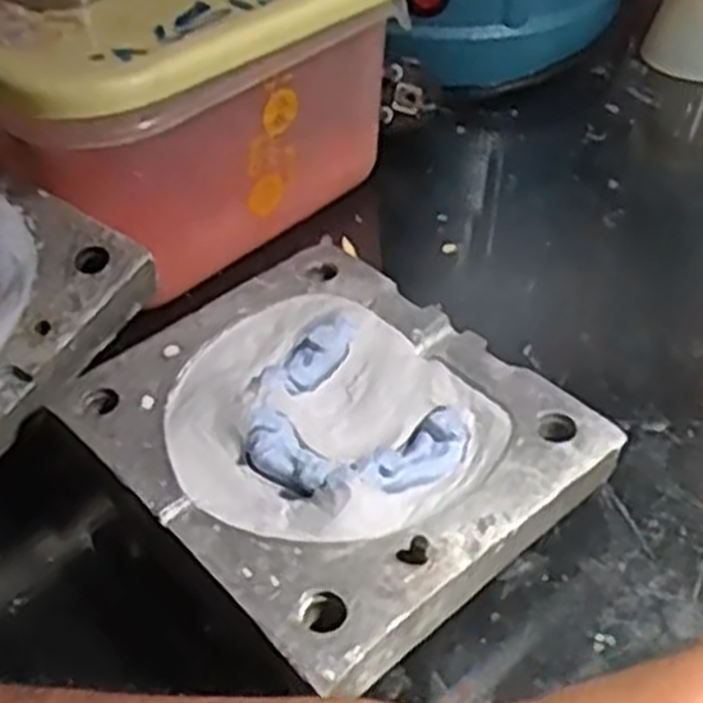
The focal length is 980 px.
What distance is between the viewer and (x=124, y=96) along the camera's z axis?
11.60 inches

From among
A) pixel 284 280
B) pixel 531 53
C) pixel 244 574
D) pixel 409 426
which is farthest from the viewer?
pixel 531 53

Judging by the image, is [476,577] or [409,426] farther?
[409,426]

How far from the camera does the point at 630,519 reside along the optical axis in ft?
0.990

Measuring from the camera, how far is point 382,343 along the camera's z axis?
0.986 ft

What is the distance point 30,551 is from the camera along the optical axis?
12.97 inches

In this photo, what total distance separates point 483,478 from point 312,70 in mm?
175

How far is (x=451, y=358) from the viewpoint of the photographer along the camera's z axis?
0.972 feet

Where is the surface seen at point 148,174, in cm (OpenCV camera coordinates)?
(-6.6, -5.8, 31.7)

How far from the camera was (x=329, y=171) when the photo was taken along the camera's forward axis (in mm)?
403

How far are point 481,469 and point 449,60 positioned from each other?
24.6 cm

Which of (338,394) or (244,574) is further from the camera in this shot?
(338,394)

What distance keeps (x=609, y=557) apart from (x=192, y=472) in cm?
12.6

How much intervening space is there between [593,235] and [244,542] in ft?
0.752

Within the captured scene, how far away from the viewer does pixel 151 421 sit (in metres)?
0.278

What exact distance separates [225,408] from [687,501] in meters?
0.146

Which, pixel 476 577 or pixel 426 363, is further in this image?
pixel 426 363

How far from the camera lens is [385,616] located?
0.232 m

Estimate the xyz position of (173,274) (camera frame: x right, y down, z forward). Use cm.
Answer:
(-6.7, -2.9, 36.5)

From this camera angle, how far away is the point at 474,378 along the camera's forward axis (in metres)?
0.289

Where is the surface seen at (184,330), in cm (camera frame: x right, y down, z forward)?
(-5.3, -0.7, 30.7)

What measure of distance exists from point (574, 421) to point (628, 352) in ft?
0.298

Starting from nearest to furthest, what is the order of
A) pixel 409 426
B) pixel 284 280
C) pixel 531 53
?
1. pixel 409 426
2. pixel 284 280
3. pixel 531 53
